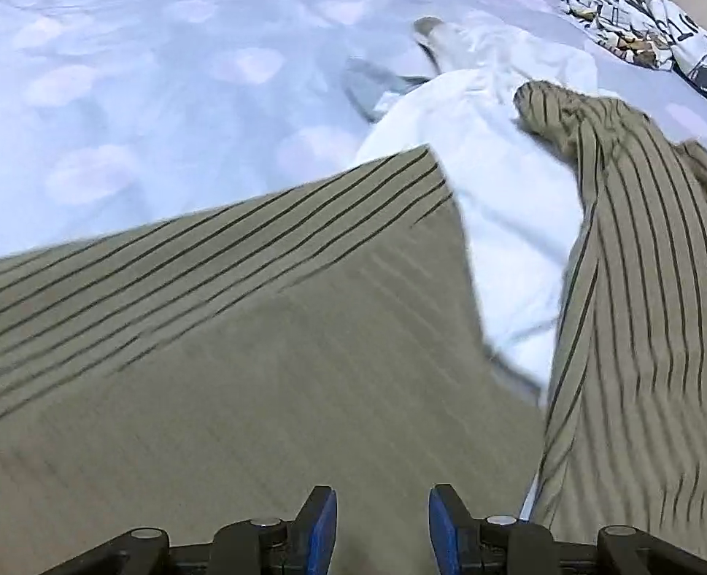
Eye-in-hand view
Could you check if point (216, 220) is closer to the camera than 0.22 metres?
(A) Yes
(B) No
(B)
Can you measure point (465, 295) to point (417, 30)?
(A) 0.174 metres
(B) 0.370 metres
(B)
Quick check: how far is point (216, 220) from point (279, 562)?
(A) 0.459 metres
(B) 1.347 metres
(C) 0.268 metres
(D) 0.786 metres
(C)
Ranking point (465, 295) and point (150, 51) by distance from the camera, which comes out farther?
(A) point (150, 51)
(B) point (465, 295)
(A)
Tell me if point (279, 562) is nearer to the camera than 0.2 metres.
(A) Yes
(B) No
(A)
Report the depth value at point (417, 30).
(A) 0.846 metres
(B) 0.356 metres
(C) 0.549 metres
(D) 0.231 metres
(C)
At what distance from the camera does point (434, 340) appear?
(A) 0.103 metres
(B) 0.306 metres
(C) 0.178 metres
(D) 0.527 metres
(B)
How much distance separates the camera from point (410, 87)?
(A) 1.762 metres
(B) 0.466 metres
(C) 0.906 metres
(B)
